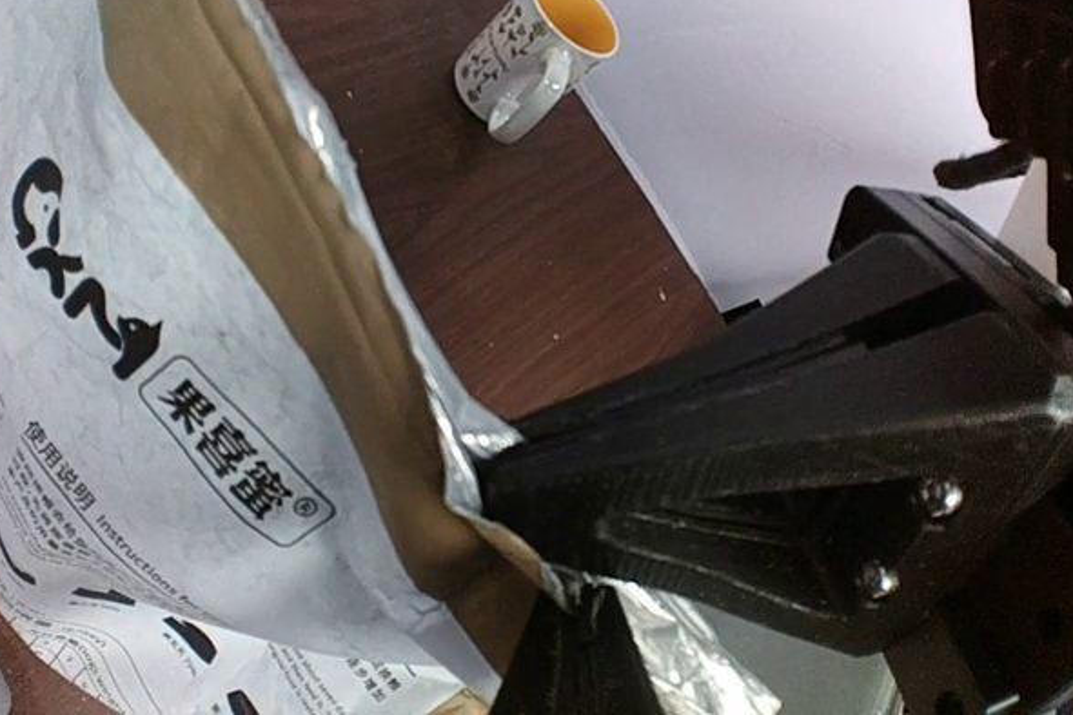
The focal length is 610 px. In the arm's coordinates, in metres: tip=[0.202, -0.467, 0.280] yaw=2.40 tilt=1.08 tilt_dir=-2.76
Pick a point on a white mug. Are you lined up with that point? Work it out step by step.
White mug: pixel (556, 33)
Where the gripper would land if it went straight down: (259, 580)
Offset right in the image ≈ 0.094 m
Offset up in the image ≈ 0.365 m
Image right, in the arm's axes = (cos(yaw), sin(yaw)) = (cos(2.40), sin(2.40)) = (-0.737, 0.675)
Image up, in the arm's axes = (-sin(yaw), cos(yaw)) = (-0.675, -0.737)
Move = offset right * image right + offset up * image up = 0.094 * (-0.737, 0.675) + 0.365 * (-0.675, -0.737) = (-0.316, -0.206) m
Goal = tip + move = (0.202, -0.467) + (-0.316, -0.206) = (-0.114, -0.673) m
Distance to move = sqrt((-0.316)^2 + (-0.206)^2) = 0.377 m
Lined up (within 0.02 m)? 0.377 >= 0.02, so no
